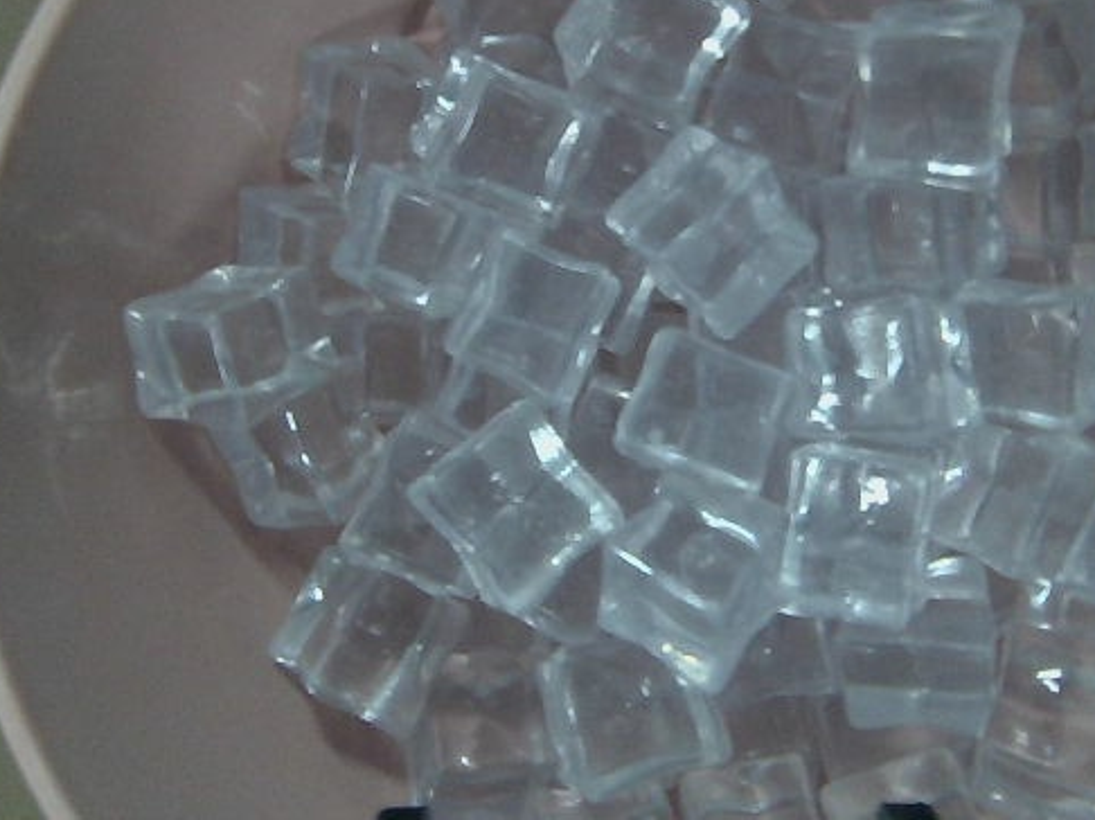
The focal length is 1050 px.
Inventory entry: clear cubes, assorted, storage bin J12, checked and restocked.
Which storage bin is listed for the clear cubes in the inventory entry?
The entry lists storage bin J12.
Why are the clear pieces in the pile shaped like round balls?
They aren't round balls; they are shaped like cubes.
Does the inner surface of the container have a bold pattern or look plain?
It looks plain, with only faint reflections on it.
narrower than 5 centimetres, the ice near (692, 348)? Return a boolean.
True
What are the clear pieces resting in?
A round, brownish container
